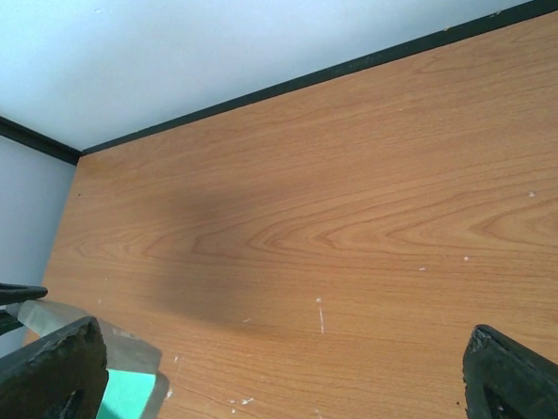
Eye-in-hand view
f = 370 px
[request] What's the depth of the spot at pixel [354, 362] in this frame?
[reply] roughly 12.6 in
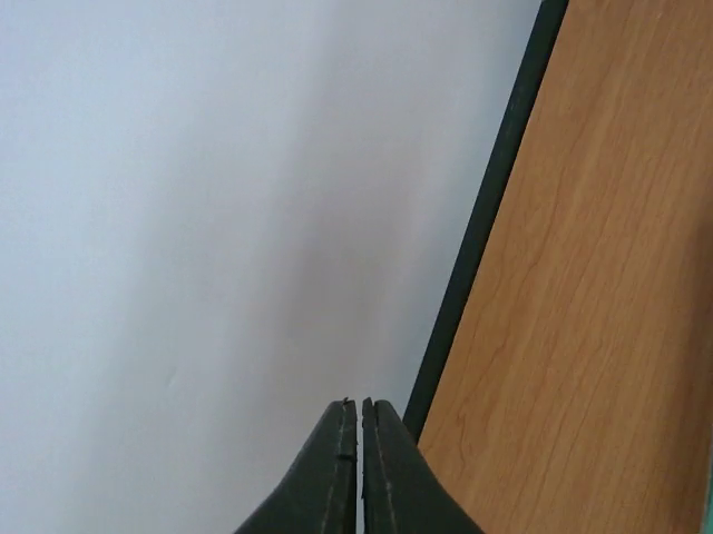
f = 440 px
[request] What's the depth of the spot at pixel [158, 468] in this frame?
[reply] roughly 10.4 in
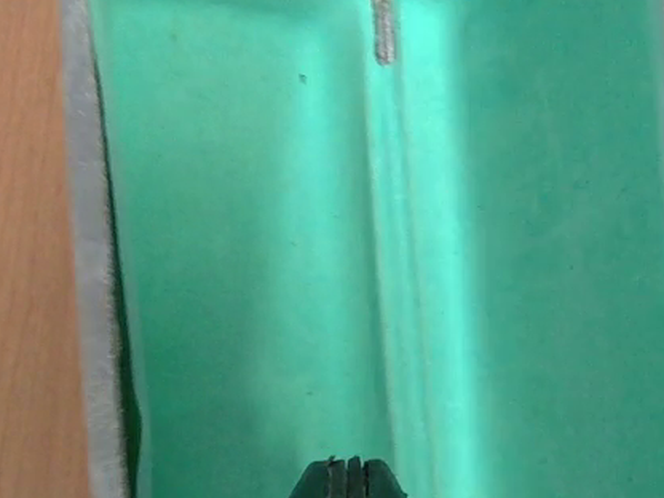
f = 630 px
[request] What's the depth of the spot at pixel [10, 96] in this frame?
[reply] roughly 8.3 in
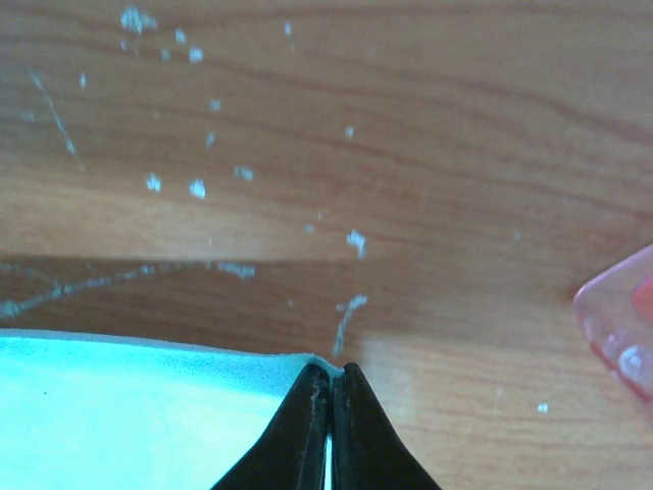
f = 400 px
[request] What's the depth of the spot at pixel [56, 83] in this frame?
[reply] roughly 4.1 in
